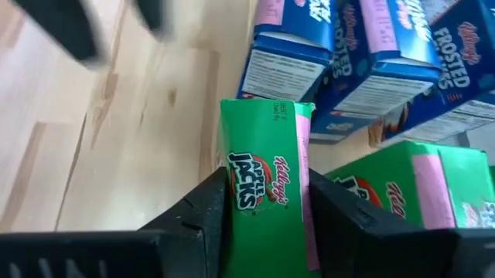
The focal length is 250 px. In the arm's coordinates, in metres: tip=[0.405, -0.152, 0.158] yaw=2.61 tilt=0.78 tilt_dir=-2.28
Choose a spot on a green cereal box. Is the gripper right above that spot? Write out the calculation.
Green cereal box: at (267, 181)
Going straight down, the gripper lands at: (270, 180)
Error right in the picture ≈ -0.007 m
Error up in the picture ≈ -0.006 m
Picture right, in the arm's axes = (cos(yaw), sin(yaw)) = (cos(2.61), sin(2.61)) = (-0.862, 0.507)
Picture up, in the arm's axes = (-sin(yaw), cos(yaw)) = (-0.507, -0.862)
Move = error right · picture right + error up · picture up = -0.007 · (-0.862, 0.507) + (-0.006) · (-0.507, -0.862) = (0.009, 0.002) m
Target = tip + move = (0.405, -0.152) + (0.009, 0.002) = (0.414, -0.150) m
Distance to move = √(0.009² + 0.002²) = 0.009 m
Lined up (within 0.02 m)? 0.009 < 0.02, so yes
